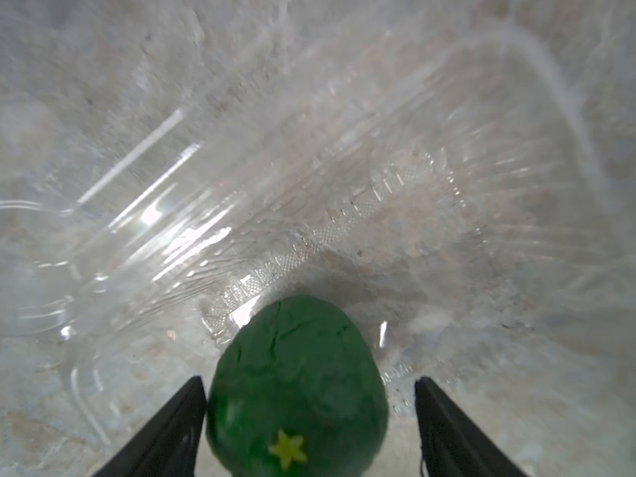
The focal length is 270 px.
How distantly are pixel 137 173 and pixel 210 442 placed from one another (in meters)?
0.126

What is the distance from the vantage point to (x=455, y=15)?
0.122m

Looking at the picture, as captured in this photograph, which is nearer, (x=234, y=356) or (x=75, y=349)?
(x=234, y=356)

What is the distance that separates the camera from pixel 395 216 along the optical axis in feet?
0.446

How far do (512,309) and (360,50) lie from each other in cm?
14.3

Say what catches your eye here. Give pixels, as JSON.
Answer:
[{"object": "clear plastic container", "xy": [324, 206]}, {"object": "dark green orange", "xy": [297, 393]}]

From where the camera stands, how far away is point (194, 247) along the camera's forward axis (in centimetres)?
14.8

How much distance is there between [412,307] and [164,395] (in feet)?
0.500

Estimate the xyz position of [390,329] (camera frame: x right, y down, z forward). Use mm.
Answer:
(39, 46, 145)

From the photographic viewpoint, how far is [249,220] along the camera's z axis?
0.143 m

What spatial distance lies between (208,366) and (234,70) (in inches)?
5.91

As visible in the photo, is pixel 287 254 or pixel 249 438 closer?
pixel 249 438

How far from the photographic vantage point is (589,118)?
12.2cm

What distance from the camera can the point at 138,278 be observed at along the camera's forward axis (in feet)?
0.506

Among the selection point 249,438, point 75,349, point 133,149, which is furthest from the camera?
point 75,349

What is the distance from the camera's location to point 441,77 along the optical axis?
12.5 cm

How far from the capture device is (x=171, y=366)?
16.0cm

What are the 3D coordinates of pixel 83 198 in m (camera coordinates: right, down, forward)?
(-0.129, -0.020, 0.151)
